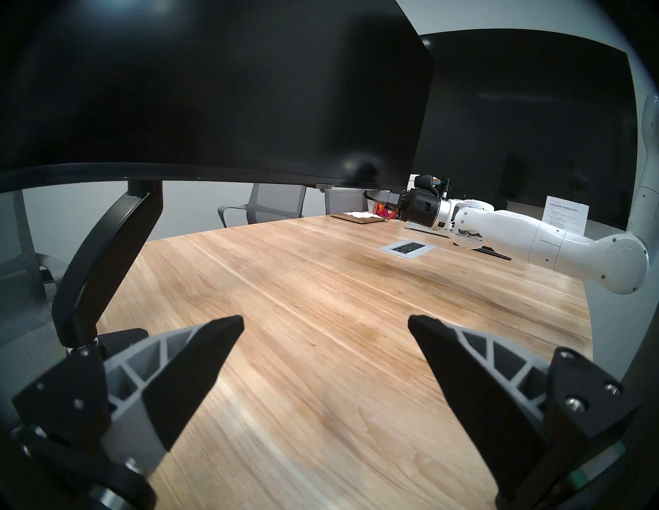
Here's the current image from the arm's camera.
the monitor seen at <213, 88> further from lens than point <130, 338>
no

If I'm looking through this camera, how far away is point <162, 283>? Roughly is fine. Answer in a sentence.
The distance from the camera to point <162, 283> is 466 millimetres.

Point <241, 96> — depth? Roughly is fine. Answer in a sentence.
The distance from the camera to point <241, 96> is 236 millimetres.

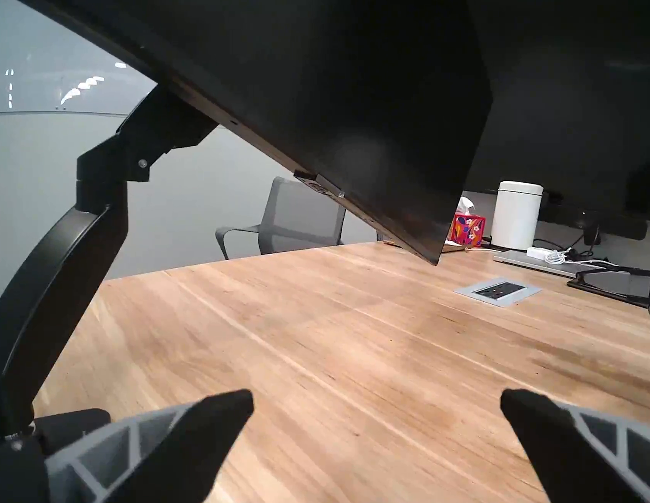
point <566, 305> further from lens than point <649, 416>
yes

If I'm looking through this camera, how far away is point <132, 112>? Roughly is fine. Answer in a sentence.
The distance from the camera to point <132, 112> is 339 millimetres.

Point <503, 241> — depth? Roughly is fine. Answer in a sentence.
The distance from the camera to point <503, 241> is 1383 millimetres.

